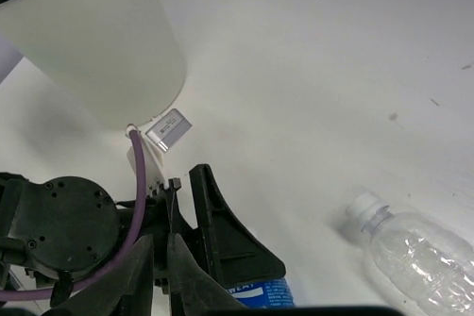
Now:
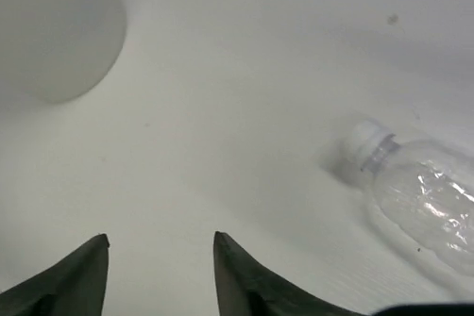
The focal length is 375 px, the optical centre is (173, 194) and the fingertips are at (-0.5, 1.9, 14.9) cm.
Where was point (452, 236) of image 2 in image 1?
[431, 291]
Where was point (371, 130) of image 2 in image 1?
[371, 200]
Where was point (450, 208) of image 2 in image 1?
[429, 269]
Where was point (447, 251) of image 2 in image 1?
[426, 303]
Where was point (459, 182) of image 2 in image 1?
[437, 249]
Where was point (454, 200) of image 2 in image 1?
[433, 262]
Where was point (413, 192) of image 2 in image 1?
[401, 253]
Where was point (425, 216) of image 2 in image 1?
[410, 273]
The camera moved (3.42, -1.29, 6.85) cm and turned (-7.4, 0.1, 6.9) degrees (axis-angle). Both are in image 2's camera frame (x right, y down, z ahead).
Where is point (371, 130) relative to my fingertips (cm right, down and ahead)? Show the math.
Match in image 1: (371, 200)
Lens distortion: small
Corrected for the turn = (371, 200) rotated by (7.4, -0.1, -6.9) degrees = (369, 127)
Parallax in y = 127 − 130 = -3 px, too small to triangulate
Depth ≈ 25.3 cm
Right of the camera = (x − centre x) × depth ÷ focal length = (371 − 173) × 25.3 ÷ 375 = 13.4 cm
Down from the camera = (y − centre y) × depth ÷ focal length = (130 − 194) × 25.3 ÷ 375 = -4.3 cm
From the fingertips = (right, down, depth) − fingertips = (13.4, -4.3, 25.3) − (-0.5, 1.9, 14.9) = (13.9, -6.2, 10.4) cm
Between the fingers? no
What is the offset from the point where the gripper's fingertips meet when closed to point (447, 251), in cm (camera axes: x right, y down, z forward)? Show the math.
Match in image 1: (426, 303)
Lens distortion: small
Corrected for the turn = (426, 303) rotated by (7.4, -0.1, -6.9) degrees = (427, 222)
Parallax in y = 222 − 251 = -29 px
Pixels from centre = 222 − 194 = 28 px
Depth = (focal length × move down − pixels from centre × move ahead) ÷ parallax = (375 × (-1.29) − 28 × 6.85) ÷ (-29) = (-483.75 − 191.8) ÷ (-29) = -675.55 ÷ (-29) = 23.3 cm
Right of the camera ≈ 17.3 cm
Down from the camera ≈ 3.6 cm
From the fingertips = (right, down, depth) − fingertips = (17.3, 3.6, 23.3) − (-0.5, 1.9, 14.9) = (17.8, 1.7, 8.4) cm
Between the fingers? no
